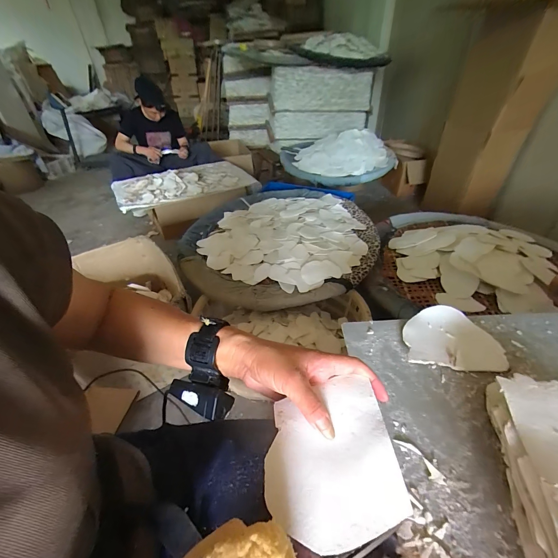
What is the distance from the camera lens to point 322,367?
29.2 cm

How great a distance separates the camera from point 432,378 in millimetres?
442

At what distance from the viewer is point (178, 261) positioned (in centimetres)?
123.1

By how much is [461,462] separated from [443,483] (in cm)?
3.9

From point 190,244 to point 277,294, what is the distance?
1.834 ft

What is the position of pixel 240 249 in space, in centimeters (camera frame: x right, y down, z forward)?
(-16.5, -12.6, 121.4)

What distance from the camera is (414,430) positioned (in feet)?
1.280

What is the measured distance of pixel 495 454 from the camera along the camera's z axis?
1.188 ft

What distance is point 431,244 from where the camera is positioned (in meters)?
1.110

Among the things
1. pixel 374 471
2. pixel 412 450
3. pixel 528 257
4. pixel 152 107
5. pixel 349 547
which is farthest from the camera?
pixel 152 107

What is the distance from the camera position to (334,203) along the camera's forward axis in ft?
4.846

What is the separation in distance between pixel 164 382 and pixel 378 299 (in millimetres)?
816

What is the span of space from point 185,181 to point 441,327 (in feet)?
6.245

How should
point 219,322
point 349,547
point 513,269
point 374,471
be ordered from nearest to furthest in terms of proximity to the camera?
point 349,547 → point 374,471 → point 219,322 → point 513,269

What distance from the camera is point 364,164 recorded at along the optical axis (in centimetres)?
209.8

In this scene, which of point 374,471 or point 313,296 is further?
point 313,296

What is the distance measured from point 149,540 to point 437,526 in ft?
0.995

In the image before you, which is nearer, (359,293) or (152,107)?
(359,293)

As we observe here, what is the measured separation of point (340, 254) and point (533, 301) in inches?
23.72

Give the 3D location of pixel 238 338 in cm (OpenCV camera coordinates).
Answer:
(-4.2, 6.3, 29.9)

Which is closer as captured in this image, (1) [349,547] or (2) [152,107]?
(1) [349,547]

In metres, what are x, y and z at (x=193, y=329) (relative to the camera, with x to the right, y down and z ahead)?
(-0.095, 0.056, 0.315)

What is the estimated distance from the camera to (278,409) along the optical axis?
28.1cm
